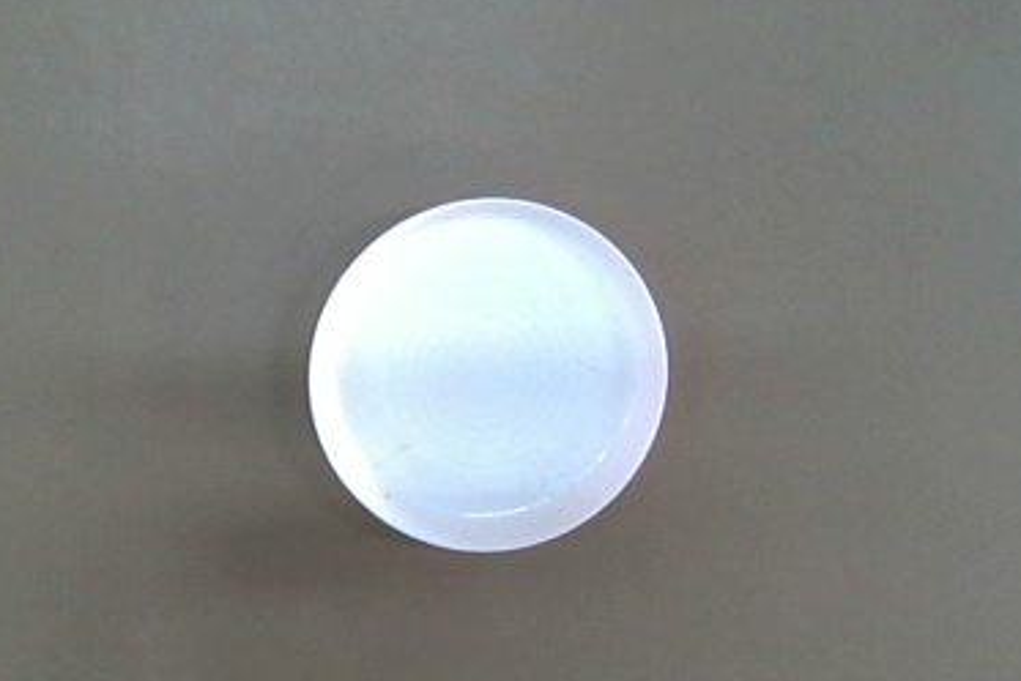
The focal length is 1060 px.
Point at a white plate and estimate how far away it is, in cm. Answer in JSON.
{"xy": [485, 373], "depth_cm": 56.1}
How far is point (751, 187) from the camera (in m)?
0.550
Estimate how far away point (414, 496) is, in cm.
57.0
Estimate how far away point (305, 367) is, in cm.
56.0
